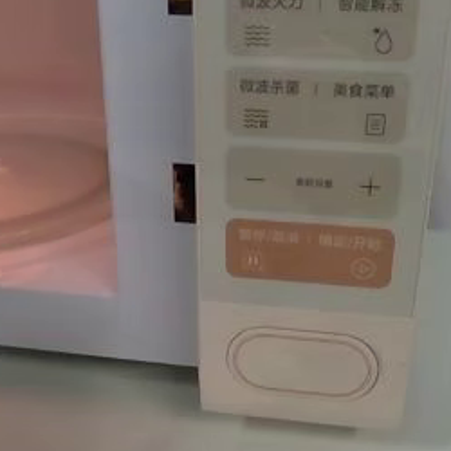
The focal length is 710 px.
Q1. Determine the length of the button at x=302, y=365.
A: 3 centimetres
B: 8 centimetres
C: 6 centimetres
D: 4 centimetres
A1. C

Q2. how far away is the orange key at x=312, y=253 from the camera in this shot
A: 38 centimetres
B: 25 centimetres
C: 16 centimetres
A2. B

